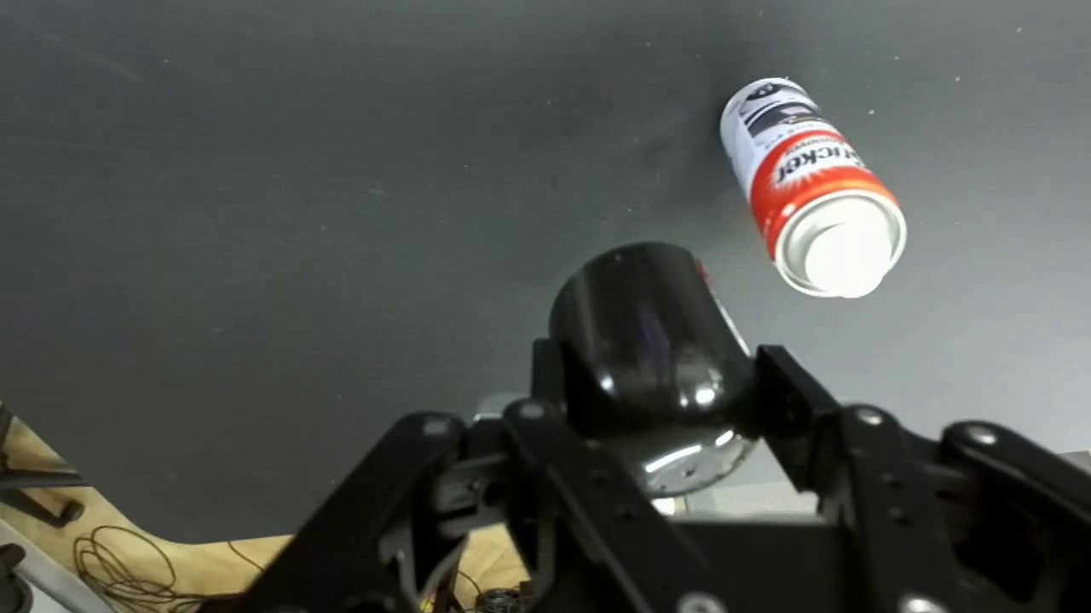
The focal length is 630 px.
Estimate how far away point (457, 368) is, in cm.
52.0
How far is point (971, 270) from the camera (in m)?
0.436
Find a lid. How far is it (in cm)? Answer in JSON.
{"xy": [850, 249], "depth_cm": 25.5}
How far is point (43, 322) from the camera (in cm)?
51.1
